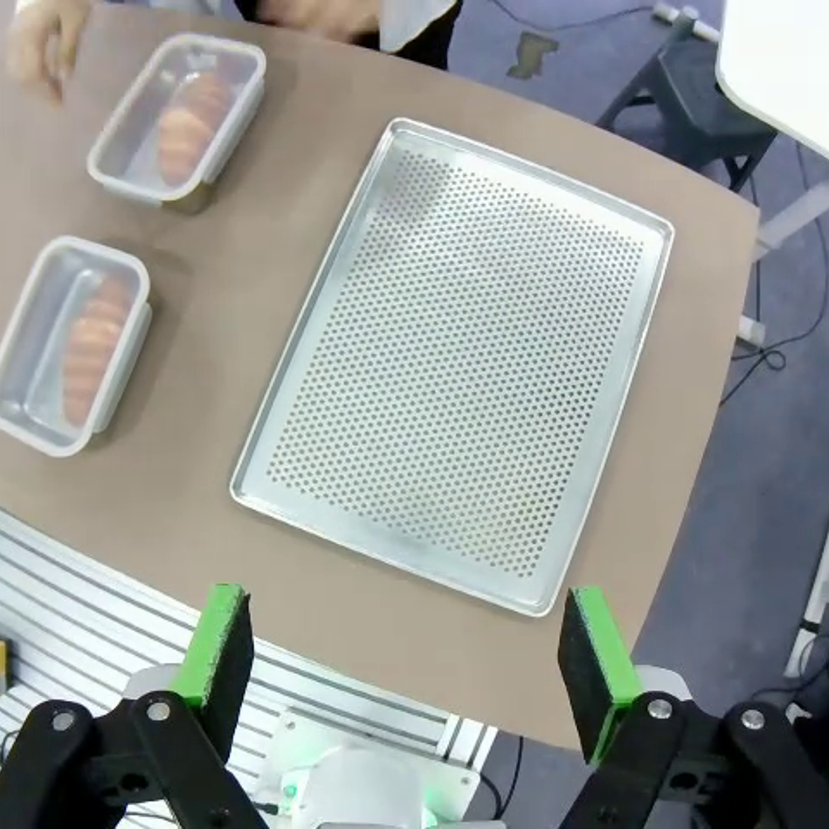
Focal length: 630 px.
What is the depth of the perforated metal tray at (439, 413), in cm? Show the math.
Real size ≈ 30.7 cm
Edges: (305, 305), (615, 421)
Size in pixels = √((615 − 305)² + (421 − 305)²) = 331 px
Depth = focal length × real size ÷ size in pixels = 630 × 30.7 ÷ 331 = 58.4 cm
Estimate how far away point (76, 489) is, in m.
0.55
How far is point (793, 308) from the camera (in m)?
1.48
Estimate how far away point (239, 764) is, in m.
0.66
